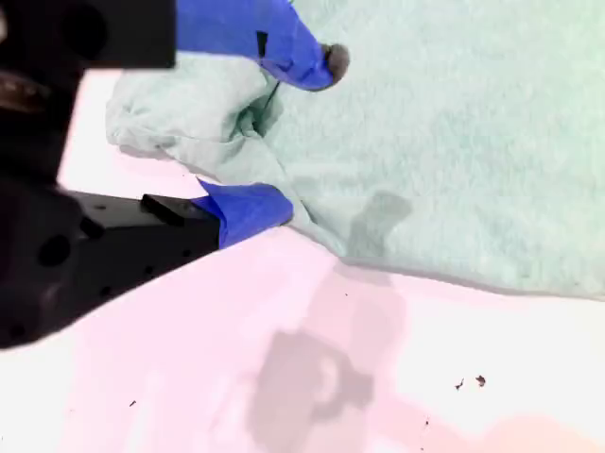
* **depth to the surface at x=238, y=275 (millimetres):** 178
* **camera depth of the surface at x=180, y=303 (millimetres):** 203
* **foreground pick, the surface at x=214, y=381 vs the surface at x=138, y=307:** surface at x=214, y=381
